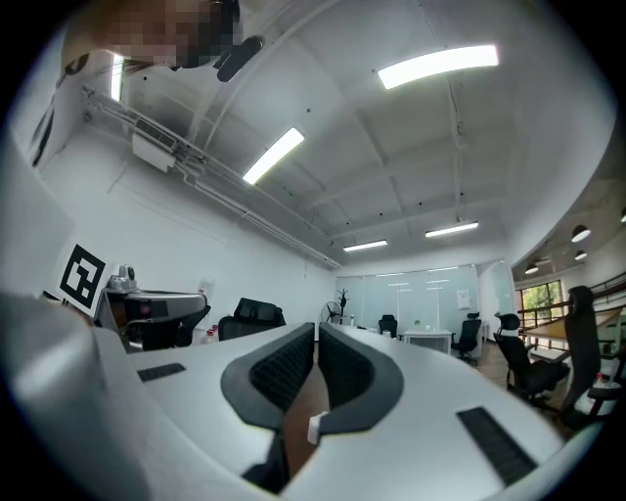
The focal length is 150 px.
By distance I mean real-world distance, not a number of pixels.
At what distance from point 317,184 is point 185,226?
9.435 ft

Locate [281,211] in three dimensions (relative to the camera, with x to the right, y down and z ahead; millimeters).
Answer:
(-941, -1043, 3754)

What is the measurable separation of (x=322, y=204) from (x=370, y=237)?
6.608 ft

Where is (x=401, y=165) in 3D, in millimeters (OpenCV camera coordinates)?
(1543, -1563, 2257)

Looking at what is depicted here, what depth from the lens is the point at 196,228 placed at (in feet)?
7.755

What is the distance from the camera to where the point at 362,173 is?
108.78 inches

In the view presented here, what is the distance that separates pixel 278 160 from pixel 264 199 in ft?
6.171

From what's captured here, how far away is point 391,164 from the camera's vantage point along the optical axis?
2.382 metres

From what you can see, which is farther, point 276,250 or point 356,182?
point 276,250

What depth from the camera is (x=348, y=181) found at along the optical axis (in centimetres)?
294.6

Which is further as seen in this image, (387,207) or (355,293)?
(355,293)

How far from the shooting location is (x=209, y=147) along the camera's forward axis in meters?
2.201

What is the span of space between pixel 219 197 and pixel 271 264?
193.7 centimetres

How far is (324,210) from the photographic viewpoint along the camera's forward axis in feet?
13.275

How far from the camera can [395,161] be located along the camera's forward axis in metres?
2.337

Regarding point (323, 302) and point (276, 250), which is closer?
point (276, 250)

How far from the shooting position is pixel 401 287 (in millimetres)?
3801
